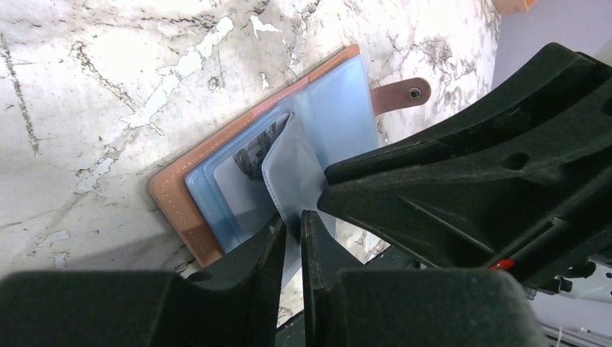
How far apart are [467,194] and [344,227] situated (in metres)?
0.124

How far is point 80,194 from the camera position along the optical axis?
103 mm

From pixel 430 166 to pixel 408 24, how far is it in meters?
0.199

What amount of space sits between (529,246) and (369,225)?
0.067 meters

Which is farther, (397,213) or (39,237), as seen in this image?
(397,213)

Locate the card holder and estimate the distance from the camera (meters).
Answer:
[332, 122], 0.191 meters

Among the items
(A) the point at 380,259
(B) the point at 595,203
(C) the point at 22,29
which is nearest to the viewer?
(C) the point at 22,29

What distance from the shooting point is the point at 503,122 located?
137 mm

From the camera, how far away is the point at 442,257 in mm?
150

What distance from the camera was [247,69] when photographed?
0.148 metres

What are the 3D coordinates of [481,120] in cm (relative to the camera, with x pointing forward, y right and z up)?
(13.9, 7.7, 2.5)

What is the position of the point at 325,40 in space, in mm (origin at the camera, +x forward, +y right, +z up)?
(190, 10, 83)

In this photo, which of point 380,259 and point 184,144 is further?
point 380,259

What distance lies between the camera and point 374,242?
29.6 centimetres

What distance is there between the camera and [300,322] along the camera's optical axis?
219mm

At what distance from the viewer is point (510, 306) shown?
0.032m

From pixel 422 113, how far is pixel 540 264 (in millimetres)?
234

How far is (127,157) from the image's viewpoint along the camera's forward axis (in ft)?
0.368
